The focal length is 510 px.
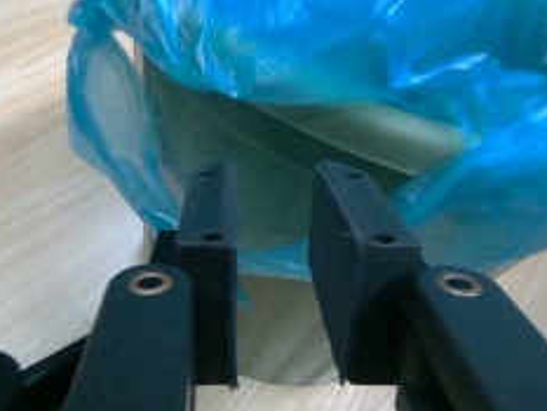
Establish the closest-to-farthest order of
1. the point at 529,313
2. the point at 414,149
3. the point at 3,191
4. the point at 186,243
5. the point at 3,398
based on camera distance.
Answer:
the point at 3,398, the point at 186,243, the point at 414,149, the point at 3,191, the point at 529,313

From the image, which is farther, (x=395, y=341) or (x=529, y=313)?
(x=529, y=313)

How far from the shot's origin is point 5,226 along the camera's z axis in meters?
0.285

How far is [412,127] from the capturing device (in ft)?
0.467

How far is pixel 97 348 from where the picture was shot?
0.059 m

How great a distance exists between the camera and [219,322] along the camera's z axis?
0.261 ft

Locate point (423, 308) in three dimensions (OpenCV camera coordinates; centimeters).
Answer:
(2.1, 1.4, 7.3)

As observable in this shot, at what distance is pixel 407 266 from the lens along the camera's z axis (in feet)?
0.262

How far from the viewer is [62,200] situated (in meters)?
0.306

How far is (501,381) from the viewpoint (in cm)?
5.8

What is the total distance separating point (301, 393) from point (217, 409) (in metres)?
0.046

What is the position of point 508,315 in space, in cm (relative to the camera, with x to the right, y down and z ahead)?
(3.0, 1.4, 7.0)

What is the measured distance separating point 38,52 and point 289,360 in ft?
1.002

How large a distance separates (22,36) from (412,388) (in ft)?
1.367

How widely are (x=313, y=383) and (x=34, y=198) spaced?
0.196 m

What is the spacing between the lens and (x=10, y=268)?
271 mm

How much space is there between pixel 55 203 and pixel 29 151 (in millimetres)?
47

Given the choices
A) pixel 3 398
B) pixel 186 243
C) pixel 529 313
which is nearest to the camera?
pixel 3 398

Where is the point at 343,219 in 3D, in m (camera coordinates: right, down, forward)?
(0.012, 0.002, 0.088)

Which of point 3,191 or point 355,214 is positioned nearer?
point 355,214

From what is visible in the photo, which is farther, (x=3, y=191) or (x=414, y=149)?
(x=3, y=191)

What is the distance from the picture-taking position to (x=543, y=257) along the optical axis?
0.378m

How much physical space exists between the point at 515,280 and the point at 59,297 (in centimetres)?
29.1
